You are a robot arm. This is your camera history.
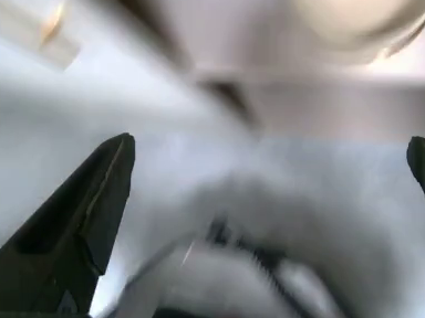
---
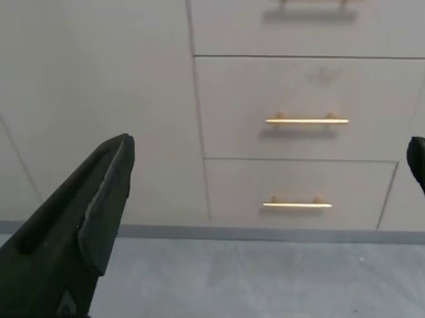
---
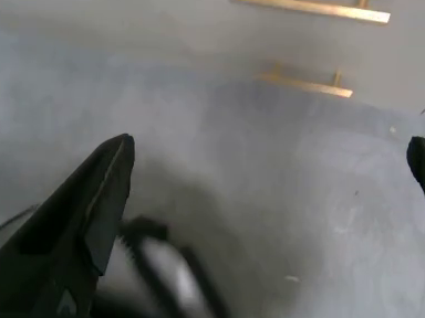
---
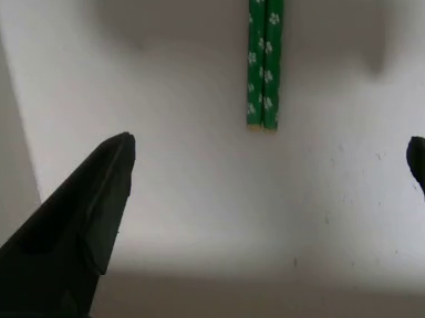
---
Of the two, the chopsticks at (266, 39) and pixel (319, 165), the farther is pixel (319, 165).
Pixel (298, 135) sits 16.9 centimetres from the camera.
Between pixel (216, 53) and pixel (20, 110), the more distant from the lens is pixel (20, 110).
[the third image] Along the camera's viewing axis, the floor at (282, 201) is 71.6 centimetres out.
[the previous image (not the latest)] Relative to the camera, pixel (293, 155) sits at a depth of 72.2 centimetres.
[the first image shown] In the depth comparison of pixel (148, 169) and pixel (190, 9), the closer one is pixel (190, 9).
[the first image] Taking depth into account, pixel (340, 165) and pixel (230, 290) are 36.8 centimetres apart.
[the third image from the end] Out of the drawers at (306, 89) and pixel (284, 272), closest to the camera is the drawers at (306, 89).
